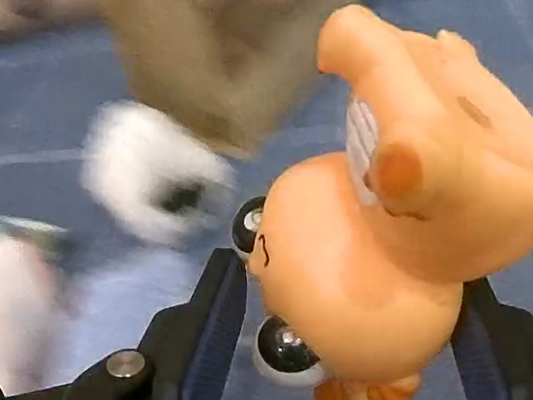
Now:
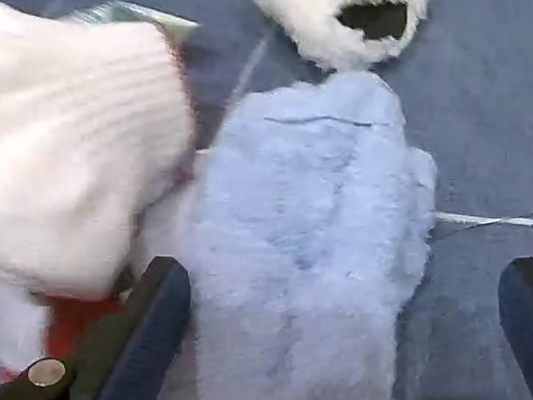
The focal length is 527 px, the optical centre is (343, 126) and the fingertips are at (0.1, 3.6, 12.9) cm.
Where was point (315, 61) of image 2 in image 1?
[144, 241]
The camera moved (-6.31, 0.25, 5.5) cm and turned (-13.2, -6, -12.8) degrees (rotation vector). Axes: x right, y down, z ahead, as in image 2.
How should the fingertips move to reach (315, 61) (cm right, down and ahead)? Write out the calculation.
Match in image 1: (144, 241)
Lens distortion: too large to triangulate
Depth by eye ~ 19.2 cm
Right of the camera = (x - centre x) * depth / focal length = (315 - 343) * 19.2 / 527 = -1.0 cm
Down from the camera = (y - centre y) * depth / focal length = (61 - 126) * 19.2 / 527 = -2.4 cm
Offset = (right, down, depth) - fingertips = (-1.0, -2.4, 19.2) - (0.1, 3.6, 12.9) = (-1.1, -6.0, 6.3) cm
If I closed now, would that point be between the fingertips? no
